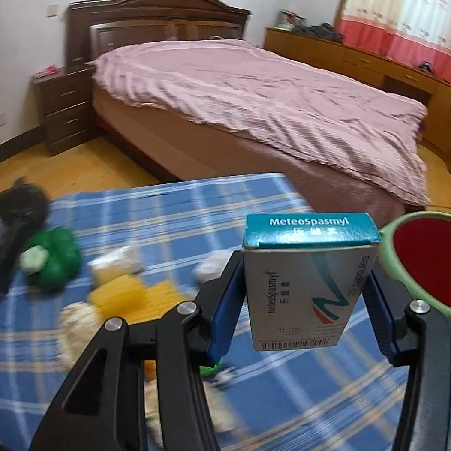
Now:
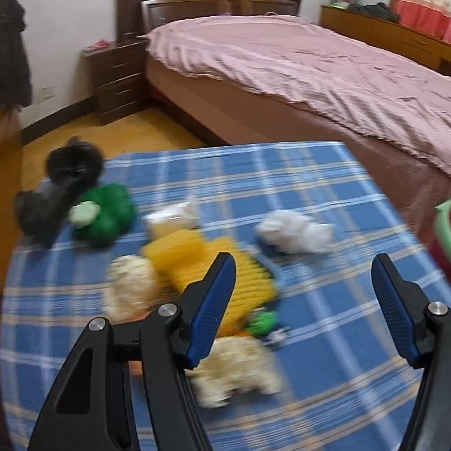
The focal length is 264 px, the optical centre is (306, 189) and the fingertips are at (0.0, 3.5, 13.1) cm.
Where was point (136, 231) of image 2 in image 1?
[84, 275]
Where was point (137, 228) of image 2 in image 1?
[84, 273]
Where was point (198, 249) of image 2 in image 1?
[139, 296]
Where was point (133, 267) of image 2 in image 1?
[82, 316]
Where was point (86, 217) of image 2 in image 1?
[35, 263]
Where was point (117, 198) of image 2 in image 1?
[63, 242]
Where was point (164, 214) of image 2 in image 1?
[108, 259]
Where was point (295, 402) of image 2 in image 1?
[250, 437]
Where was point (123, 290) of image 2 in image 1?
[75, 338]
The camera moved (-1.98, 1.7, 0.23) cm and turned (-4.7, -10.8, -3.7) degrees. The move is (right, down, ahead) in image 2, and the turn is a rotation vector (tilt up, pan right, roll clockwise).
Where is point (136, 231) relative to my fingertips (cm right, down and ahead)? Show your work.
In image 1: (84, 275)
Lens distortion: too large to triangulate
Depth by eye ≈ 26.6 cm
Right of the camera ≈ -20.4 cm
Down from the camera ≈ 5.0 cm
Offset = (right, down, depth) − fingertips = (-20.4, 5.0, 26.6) − (0.0, 3.5, 13.1) = (-20.4, 1.5, 13.5) cm
Would closing now pinch that exact spot? no
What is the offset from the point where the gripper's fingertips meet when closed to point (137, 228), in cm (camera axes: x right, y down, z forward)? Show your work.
In image 1: (84, 273)
Lens distortion: too large to triangulate
Depth by eye ≈ 26.9 cm
Right of the camera ≈ -20.4 cm
Down from the camera ≈ 4.7 cm
Offset = (right, down, depth) − fingertips = (-20.4, 4.7, 26.9) − (0.0, 3.5, 13.1) = (-20.4, 1.2, 13.8) cm
Would closing now pinch that exact spot? no
